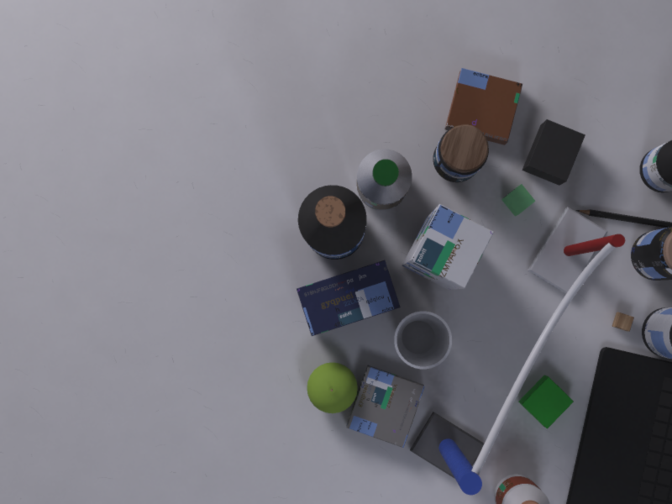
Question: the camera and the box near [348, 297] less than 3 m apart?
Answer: Yes.

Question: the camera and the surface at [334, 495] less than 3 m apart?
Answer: Yes.

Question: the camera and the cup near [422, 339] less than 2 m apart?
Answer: Yes.

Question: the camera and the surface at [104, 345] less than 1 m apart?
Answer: No.

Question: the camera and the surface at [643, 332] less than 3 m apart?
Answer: Yes.

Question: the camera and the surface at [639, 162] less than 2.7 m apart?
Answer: Yes.

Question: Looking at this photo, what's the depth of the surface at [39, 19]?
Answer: 1.39 m.

